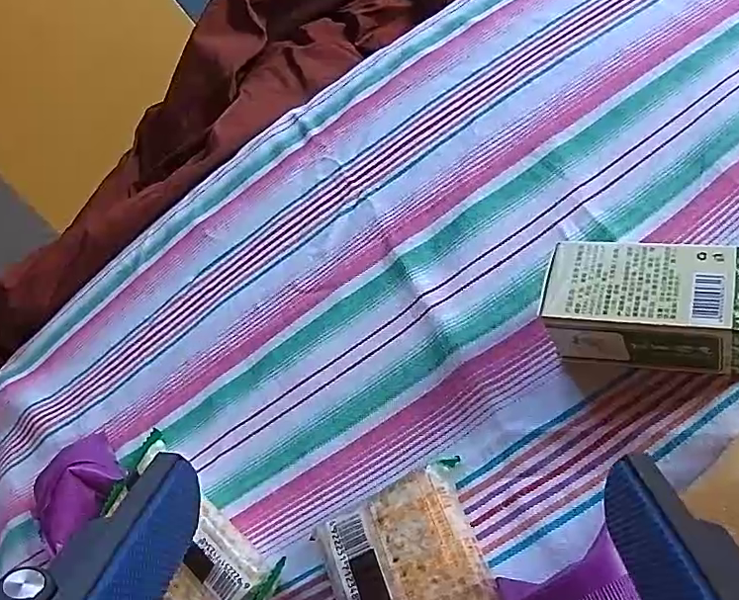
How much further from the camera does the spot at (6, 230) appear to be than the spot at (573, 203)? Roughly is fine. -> About 61 cm.
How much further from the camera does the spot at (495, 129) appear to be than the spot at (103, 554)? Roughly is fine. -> About 19 cm.
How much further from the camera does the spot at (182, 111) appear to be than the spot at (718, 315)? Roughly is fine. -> About 32 cm.
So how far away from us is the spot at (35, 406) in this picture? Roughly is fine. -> About 35 cm.
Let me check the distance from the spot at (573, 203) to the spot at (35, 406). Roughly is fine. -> About 34 cm.
